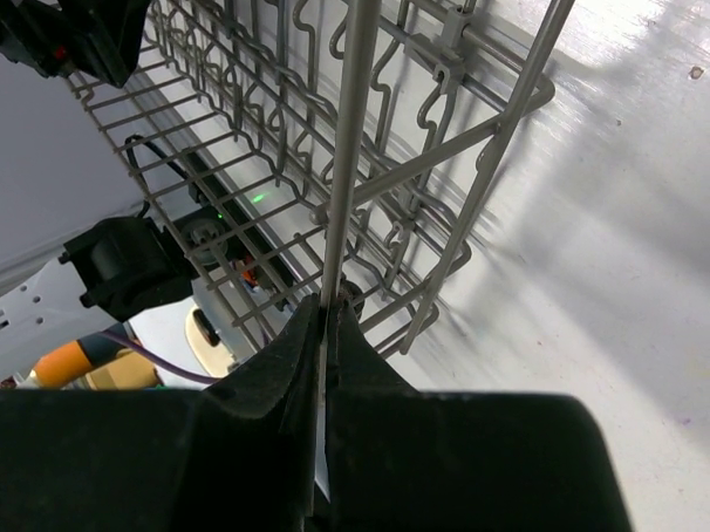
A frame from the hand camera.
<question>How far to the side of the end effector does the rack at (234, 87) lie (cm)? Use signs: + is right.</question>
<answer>-7.5</answer>
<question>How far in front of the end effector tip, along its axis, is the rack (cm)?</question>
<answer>21.7</answer>
